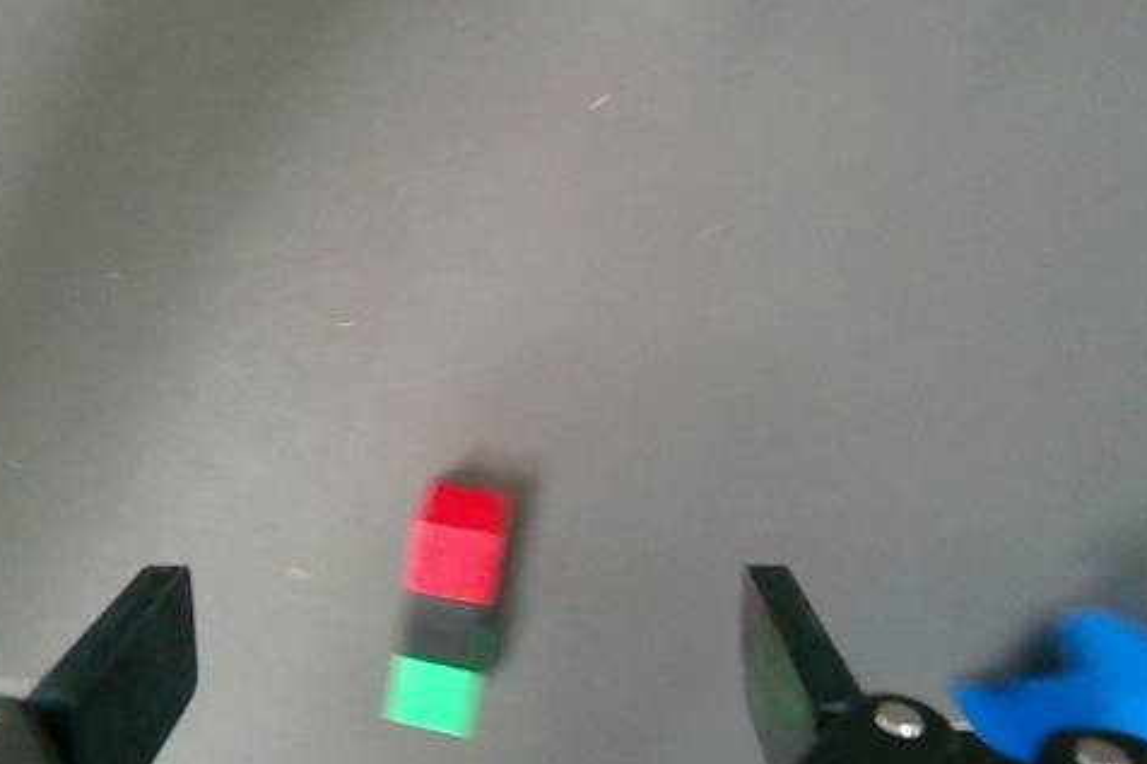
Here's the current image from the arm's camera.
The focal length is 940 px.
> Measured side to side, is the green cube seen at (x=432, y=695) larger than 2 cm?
Yes
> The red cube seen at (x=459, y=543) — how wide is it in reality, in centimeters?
Width-wise, the red cube seen at (x=459, y=543) comes in at 4.1 cm.
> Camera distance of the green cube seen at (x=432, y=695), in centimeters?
The green cube seen at (x=432, y=695) has a depth from the camera of 42.0 cm.
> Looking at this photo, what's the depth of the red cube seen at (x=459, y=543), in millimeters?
Along the camera's viewing axis, the red cube seen at (x=459, y=543) is 399 mm out.
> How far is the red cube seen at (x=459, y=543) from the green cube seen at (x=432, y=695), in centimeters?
The Euclidean distance from the red cube seen at (x=459, y=543) to the green cube seen at (x=432, y=695) measures 8.0 cm.
